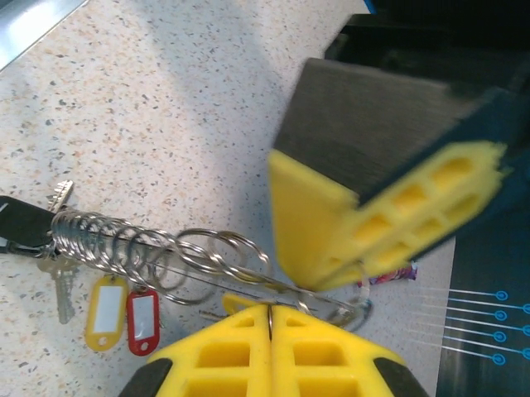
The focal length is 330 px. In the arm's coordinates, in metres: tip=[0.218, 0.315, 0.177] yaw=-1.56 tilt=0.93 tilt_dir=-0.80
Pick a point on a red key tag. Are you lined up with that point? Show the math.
Red key tag: at (142, 302)
Where the gripper would land if it went straight down: (95, 278)
Offset right in the picture ≈ 0.032 m
Offset up in the picture ≈ -0.019 m
Picture right, in the arm's axes = (cos(yaw), sin(yaw)) = (cos(-1.56), sin(-1.56)) = (0.011, -1.000)
Picture up, in the arm's axes = (-sin(yaw), cos(yaw)) = (1.000, 0.011)
Move = offset right × picture right + offset up × picture up = 0.032 × (0.011, -1.000) + (-0.019) × (1.000, 0.011) = (-0.019, -0.032) m
New position = tip + move = (0.218, 0.315) + (-0.019, -0.032) = (0.199, 0.283) m
Distance to move = √((-0.019)² + (-0.032)²) = 0.037 m
Lined up (within 0.02 m)? 0.037 ≥ 0.02, so no
